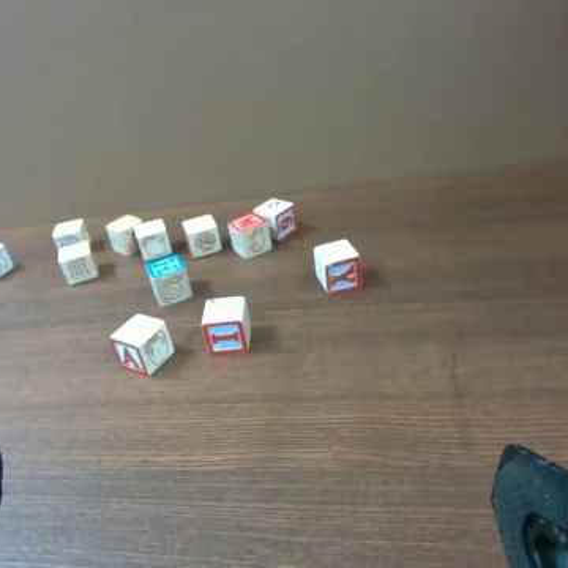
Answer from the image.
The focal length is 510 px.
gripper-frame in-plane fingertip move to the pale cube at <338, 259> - right 69 mm, down 79 mm
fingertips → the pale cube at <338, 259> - 317 mm
